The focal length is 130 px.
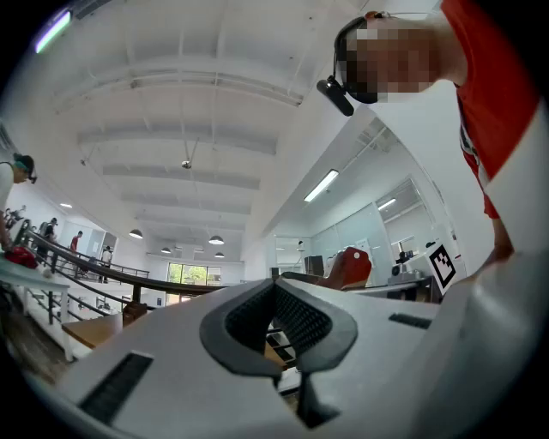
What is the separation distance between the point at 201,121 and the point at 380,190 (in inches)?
158.52

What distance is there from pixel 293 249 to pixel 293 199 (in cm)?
298.4

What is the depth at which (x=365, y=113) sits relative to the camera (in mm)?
820

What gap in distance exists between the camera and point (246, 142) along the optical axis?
2615 mm

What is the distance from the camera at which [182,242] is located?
22.082 feet

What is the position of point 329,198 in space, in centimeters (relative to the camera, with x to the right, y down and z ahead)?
(171.7, -60.2, 377.1)

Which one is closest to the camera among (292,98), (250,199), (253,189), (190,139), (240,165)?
(292,98)

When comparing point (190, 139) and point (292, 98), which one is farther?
point (190, 139)

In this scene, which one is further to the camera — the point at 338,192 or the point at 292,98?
the point at 338,192

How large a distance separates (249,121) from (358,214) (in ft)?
10.607

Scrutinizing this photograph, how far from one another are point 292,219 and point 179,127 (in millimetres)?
4339

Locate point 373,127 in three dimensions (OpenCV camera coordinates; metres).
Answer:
(2.008, -1.834, 1.901)

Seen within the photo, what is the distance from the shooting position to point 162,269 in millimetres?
5586

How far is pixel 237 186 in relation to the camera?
12.884 ft

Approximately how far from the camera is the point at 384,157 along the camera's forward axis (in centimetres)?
229.7

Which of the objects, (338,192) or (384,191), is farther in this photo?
(338,192)

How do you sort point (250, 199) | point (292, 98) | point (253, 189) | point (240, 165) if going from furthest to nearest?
point (250, 199), point (253, 189), point (240, 165), point (292, 98)

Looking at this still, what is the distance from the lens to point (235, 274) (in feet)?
21.557

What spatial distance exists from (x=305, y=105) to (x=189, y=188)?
12.998 feet

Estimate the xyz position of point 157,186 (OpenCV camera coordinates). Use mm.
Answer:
(-3813, -1035, 3330)

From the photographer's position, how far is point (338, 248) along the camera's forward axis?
3.349 metres

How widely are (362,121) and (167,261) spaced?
9.099m

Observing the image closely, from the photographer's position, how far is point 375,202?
8.051ft
